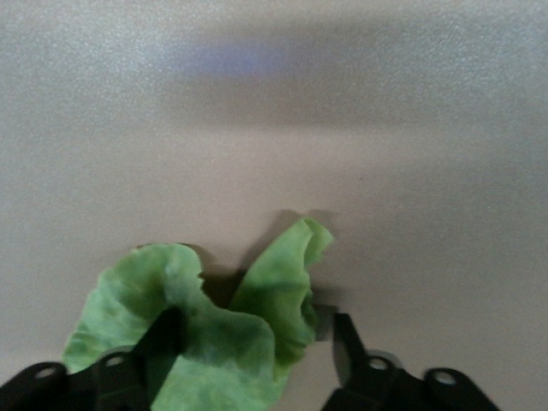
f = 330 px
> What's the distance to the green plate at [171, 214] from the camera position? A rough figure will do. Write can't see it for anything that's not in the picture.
can't see it
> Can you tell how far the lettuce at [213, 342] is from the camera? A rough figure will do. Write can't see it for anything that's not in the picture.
0.13 meters
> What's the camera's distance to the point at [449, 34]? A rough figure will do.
0.11 meters
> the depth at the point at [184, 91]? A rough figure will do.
0.11 meters
